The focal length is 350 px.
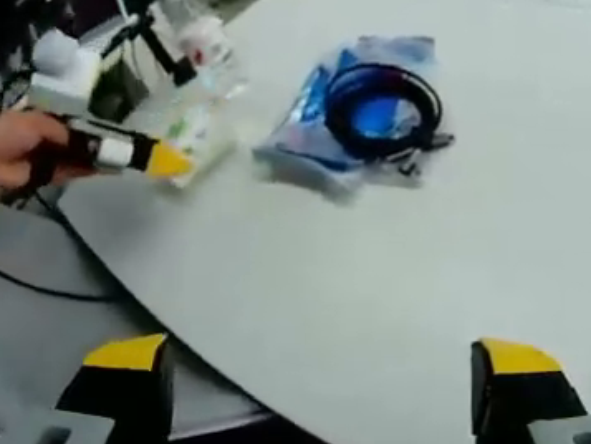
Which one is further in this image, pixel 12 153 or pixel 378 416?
pixel 12 153

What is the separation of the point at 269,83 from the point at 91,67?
248 millimetres

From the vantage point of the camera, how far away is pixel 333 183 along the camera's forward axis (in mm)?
298

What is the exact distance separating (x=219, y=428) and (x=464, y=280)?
0.599 feet

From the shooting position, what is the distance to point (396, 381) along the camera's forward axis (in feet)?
0.616

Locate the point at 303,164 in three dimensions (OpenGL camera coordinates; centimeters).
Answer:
(0.7, 4.9, -29.6)

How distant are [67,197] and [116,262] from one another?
0.905 ft

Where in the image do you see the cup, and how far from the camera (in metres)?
(191,146), 0.341 metres

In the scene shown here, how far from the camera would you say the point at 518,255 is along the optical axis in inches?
7.66

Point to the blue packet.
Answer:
[361,113]

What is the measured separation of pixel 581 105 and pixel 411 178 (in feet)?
0.606

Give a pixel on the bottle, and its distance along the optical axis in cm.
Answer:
(197,43), 39.2 cm

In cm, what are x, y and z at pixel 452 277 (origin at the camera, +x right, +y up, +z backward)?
(10.1, -3.8, -21.0)

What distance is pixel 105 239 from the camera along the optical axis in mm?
397

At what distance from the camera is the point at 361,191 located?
280 millimetres

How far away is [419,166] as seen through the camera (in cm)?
27.0

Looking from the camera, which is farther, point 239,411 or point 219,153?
point 219,153

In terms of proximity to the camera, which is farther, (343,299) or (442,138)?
(442,138)

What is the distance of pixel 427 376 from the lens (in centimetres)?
18.1

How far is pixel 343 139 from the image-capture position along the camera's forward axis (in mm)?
275
